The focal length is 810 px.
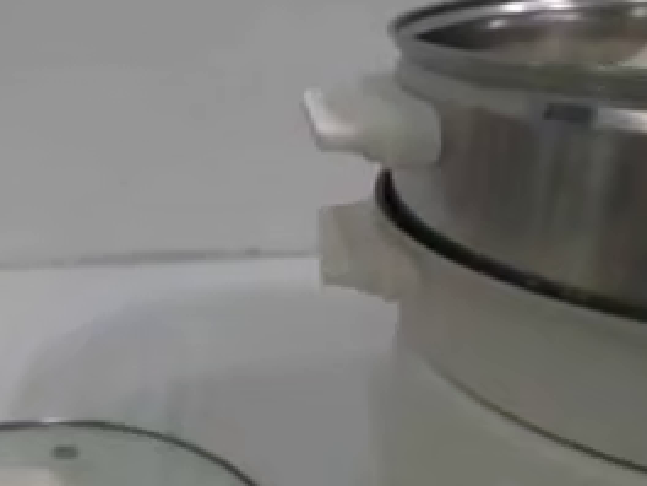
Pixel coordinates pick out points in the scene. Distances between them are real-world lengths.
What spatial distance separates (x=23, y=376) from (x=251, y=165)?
0.869ft

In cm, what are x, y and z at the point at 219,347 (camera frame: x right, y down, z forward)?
(-7.2, 7.1, 54.9)

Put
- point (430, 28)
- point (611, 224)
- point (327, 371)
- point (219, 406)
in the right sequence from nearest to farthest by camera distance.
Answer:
1. point (611, 224)
2. point (430, 28)
3. point (219, 406)
4. point (327, 371)

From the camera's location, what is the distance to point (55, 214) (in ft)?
2.19

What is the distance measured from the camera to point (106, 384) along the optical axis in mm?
499

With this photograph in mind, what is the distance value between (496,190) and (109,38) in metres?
0.43

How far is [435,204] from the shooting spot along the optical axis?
1.063ft

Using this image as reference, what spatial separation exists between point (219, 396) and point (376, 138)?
238mm

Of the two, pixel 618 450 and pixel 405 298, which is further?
pixel 405 298

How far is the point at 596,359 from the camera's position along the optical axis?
280 millimetres

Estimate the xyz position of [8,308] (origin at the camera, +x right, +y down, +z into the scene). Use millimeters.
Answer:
(-247, 49, 601)

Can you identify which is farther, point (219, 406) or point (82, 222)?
point (82, 222)

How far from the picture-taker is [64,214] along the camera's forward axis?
669mm

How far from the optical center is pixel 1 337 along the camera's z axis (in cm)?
55.7

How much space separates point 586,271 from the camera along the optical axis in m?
0.27

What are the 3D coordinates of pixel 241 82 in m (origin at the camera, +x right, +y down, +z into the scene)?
(-0.067, -0.126, 0.651)

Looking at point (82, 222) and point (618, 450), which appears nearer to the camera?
point (618, 450)

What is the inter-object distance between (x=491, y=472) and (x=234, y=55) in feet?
1.37

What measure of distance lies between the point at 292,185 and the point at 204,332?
0.17m

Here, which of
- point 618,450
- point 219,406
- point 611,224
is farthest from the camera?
point 219,406

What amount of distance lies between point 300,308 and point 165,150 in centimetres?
17.6

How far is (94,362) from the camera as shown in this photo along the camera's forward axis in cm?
52.6

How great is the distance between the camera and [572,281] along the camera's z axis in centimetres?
27.5
